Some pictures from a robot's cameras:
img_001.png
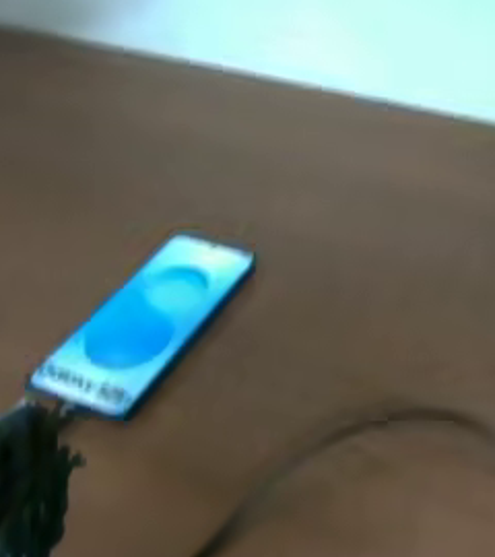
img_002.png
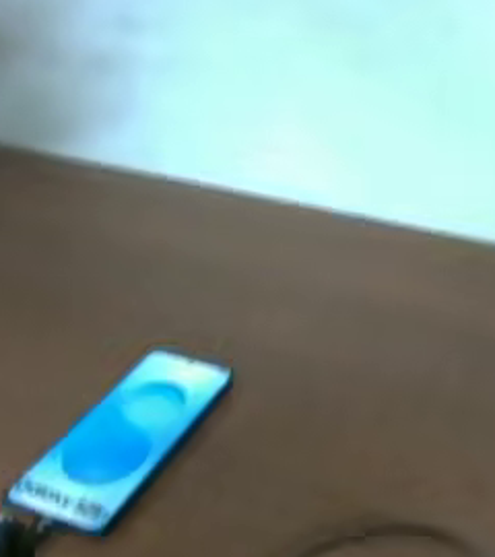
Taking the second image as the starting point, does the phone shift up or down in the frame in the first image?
Up

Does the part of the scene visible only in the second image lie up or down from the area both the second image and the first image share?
Up

